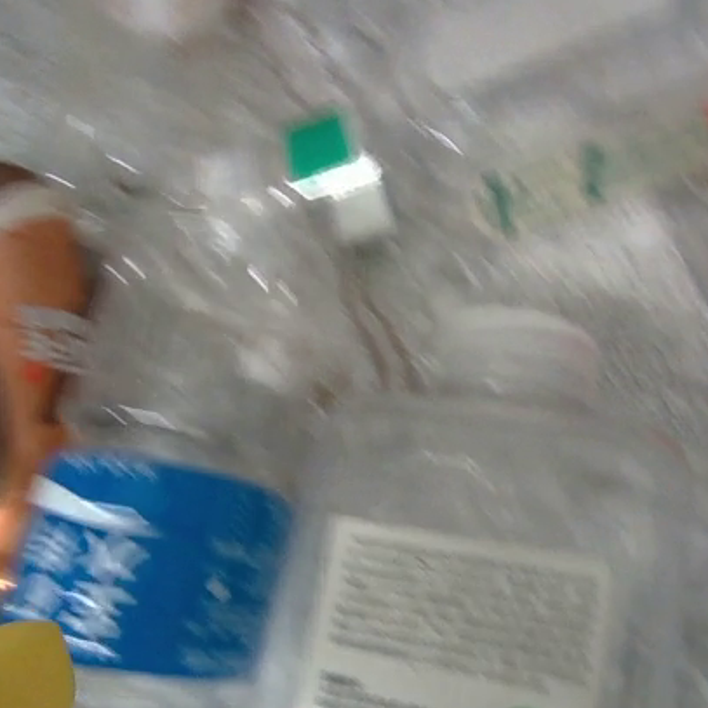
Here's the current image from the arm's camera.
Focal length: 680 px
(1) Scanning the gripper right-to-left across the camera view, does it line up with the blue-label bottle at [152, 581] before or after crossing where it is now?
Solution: after
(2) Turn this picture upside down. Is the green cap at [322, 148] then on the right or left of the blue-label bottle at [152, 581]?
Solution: left
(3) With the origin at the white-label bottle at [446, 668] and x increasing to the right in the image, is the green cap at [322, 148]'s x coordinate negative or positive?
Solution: negative
